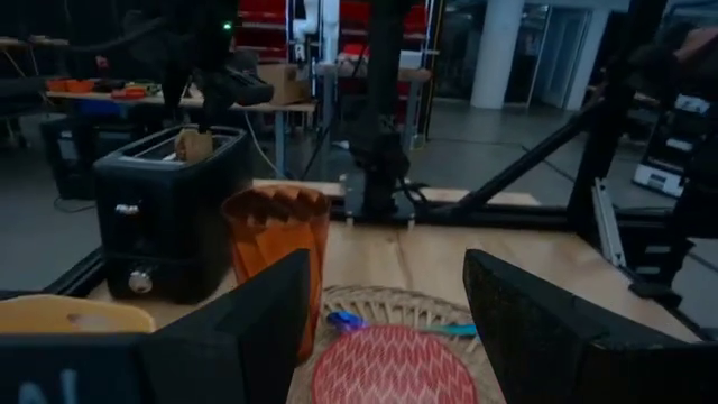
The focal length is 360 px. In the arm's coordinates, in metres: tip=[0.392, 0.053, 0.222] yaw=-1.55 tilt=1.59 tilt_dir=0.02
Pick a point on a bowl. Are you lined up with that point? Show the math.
Bowl: at (393, 369)
Going straight down, the gripper lands: below the picture
Gap right in the picture ≈ 0.021 m
Gap up in the picture ≈ 0.127 m
Picture right, in the arm's axes = (cos(yaw), sin(yaw)) = (cos(-1.55), sin(-1.55)) = (0.021, -1.000)
Picture up, in the arm's axes = (-sin(yaw), cos(yaw)) = (1.000, 0.021)
Move = gap right · picture right + gap up · picture up = 0.021 · (0.021, -1.000) + 0.127 · (1.000, 0.021) = (0.127, -0.018) m
Goal = tip + move = (0.392, 0.053) + (0.127, -0.018) = (0.519, 0.035) m
Length of the move = √(0.127² + (-0.018)²) = 0.128 m
Lined up (within 0.02 m)? 0.128 ≥ 0.02, so no
